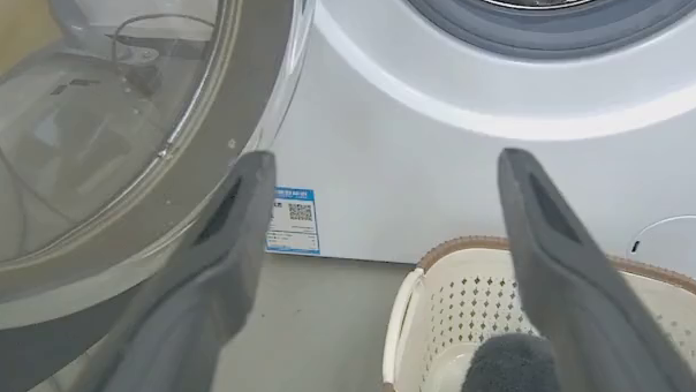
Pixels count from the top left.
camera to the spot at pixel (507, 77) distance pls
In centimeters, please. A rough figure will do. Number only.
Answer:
52
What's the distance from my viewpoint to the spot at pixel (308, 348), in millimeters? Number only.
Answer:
661
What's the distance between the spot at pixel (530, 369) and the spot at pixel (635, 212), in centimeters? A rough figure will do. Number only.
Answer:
21
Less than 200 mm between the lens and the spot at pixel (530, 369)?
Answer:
No
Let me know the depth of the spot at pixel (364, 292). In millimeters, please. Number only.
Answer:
707
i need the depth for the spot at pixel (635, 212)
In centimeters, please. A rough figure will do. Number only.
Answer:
58
